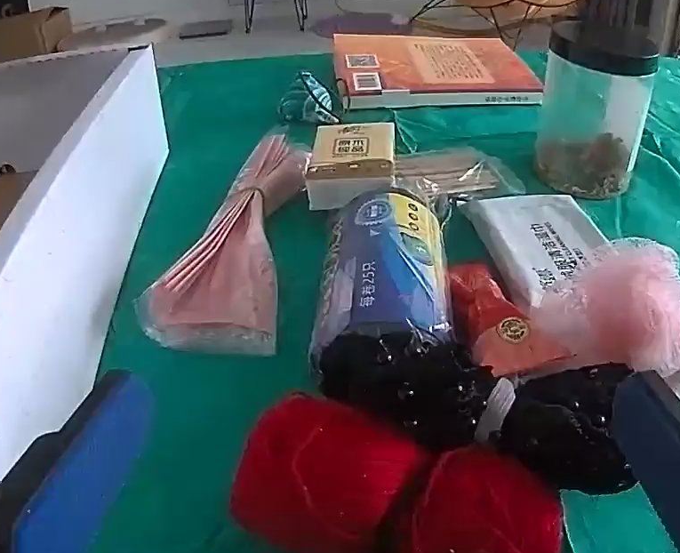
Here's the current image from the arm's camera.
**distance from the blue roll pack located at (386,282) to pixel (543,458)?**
Around 10.3 cm, point to point.

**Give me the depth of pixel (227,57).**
I'd estimate 221.2 cm.

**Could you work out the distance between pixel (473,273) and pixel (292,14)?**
Straight line: 268.0 cm.

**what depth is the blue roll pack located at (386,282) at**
23.9 cm or so.

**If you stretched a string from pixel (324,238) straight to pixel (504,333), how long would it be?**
I'd say 16.2 cm.

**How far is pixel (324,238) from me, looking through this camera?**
35.6 cm.

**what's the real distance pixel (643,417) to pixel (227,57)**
About 239.8 cm.

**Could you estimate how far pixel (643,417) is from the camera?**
I'd estimate 9.1 cm.

